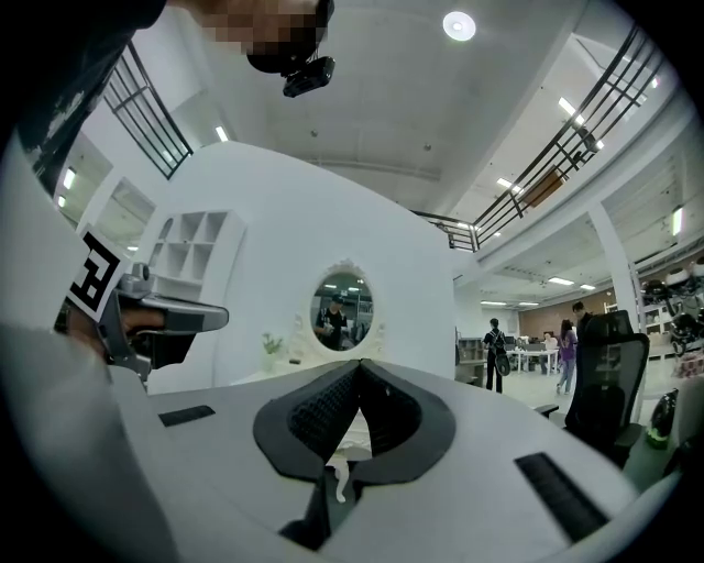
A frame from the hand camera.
Please compute the straight-line distance between the spot at pixel <240, 264> and the spot at pixel <426, 269>. In meters, please. Return JSON. -> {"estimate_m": 1.53}
From where the camera sits, does the spot at pixel <439, 168> lie nearer than the spot at pixel <253, 256>? Return JSON. -> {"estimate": false}
please estimate depth for the spot at pixel <240, 264>
In meters, please. Return JSON. -> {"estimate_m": 1.20}
How much deeper does the spot at pixel <426, 269> sit in the image than the spot at pixel <311, 337>, in meters? Return JSON. -> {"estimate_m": 0.23}
Camera distance of the spot at pixel <320, 186>, in meters? Return JSON. -> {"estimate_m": 1.47}
Give the 3D distance separating the spot at pixel <311, 337> and the spot at pixel <320, 186>. In meters, please. Return JSON. -> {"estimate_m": 1.37}
Looking at this photo, what's the depth of the spot at pixel <433, 155>, in meters? Return JSON. -> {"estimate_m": 3.76}
